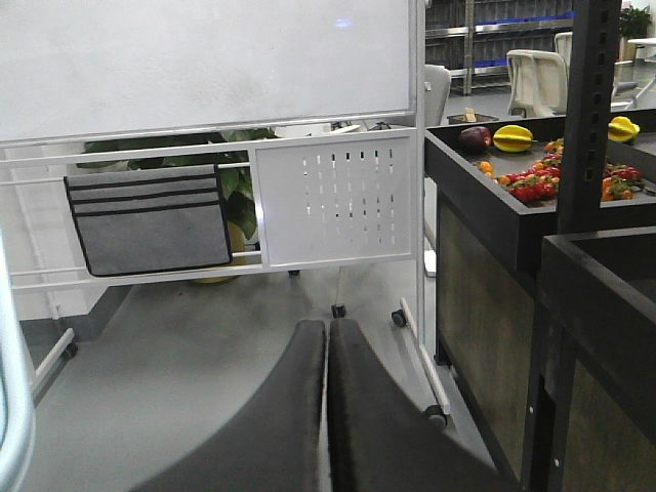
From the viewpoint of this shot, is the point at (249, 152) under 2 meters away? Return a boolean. true
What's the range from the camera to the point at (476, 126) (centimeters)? approximately 143.3 centimeters
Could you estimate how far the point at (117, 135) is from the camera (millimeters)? approximately 1304 millimeters
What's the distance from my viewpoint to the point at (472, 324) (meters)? approximately 1.252 meters
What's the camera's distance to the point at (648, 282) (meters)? approximately 0.714 meters
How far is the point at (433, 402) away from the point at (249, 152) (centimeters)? approximately 87.4 centimeters
